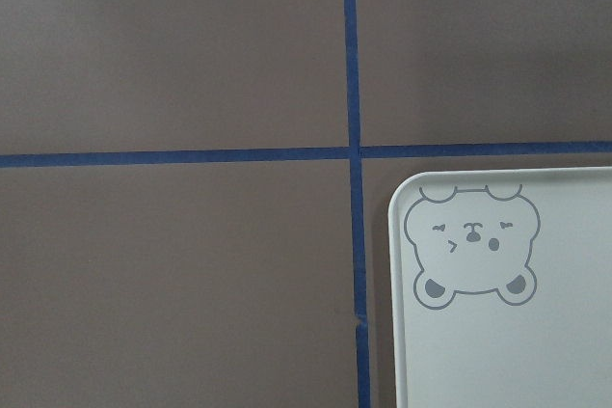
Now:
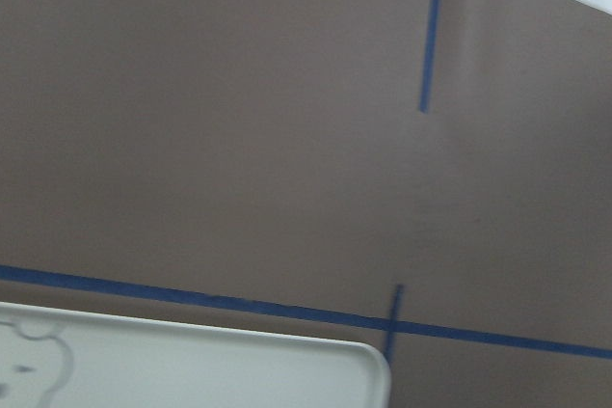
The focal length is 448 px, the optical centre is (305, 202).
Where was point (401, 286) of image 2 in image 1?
out of view
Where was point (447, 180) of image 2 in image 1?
out of view
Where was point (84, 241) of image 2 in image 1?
[470, 113]
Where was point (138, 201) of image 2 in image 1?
[503, 70]
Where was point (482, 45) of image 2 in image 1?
out of view
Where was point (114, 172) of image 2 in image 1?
[477, 47]
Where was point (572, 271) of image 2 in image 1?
out of view
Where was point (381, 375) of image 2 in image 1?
out of view
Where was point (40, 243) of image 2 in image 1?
[437, 120]
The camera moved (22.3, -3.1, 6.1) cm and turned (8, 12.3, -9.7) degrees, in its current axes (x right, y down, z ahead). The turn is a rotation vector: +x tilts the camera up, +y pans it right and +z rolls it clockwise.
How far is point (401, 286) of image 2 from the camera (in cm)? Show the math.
Same point in image 1: out of view, so can't triangulate
Depth ≈ 39.9 cm
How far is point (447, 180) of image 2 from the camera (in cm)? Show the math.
Same point in image 1: out of view, so can't triangulate
Depth ≈ 42.9 cm
